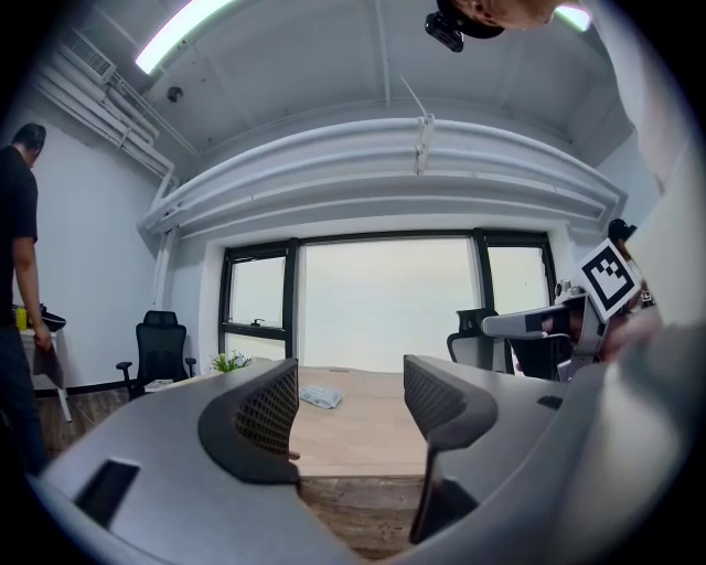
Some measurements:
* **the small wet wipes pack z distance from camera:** 0.6m
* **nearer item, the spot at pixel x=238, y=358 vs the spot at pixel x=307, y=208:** the spot at pixel x=238, y=358
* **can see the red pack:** 0
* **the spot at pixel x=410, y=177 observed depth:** 1.0m
